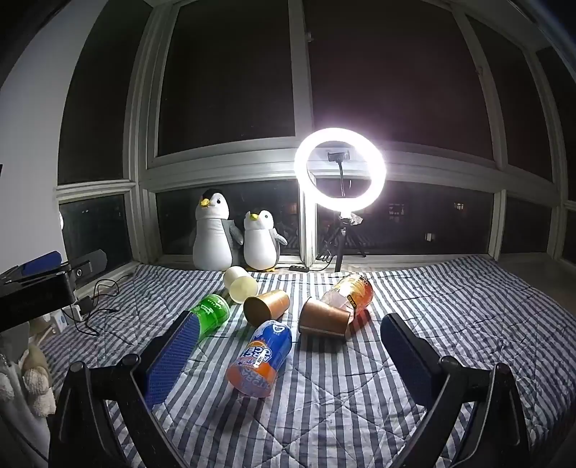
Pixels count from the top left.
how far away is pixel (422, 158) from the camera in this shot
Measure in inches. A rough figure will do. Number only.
25
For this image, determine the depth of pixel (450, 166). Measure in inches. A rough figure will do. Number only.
25
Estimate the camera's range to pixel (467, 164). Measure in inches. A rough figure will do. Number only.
24
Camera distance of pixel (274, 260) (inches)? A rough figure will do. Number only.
30
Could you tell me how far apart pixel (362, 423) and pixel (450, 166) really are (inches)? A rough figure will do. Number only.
34
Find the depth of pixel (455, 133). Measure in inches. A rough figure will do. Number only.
25
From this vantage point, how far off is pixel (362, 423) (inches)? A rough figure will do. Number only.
8
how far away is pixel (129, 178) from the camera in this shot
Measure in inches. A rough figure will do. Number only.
29
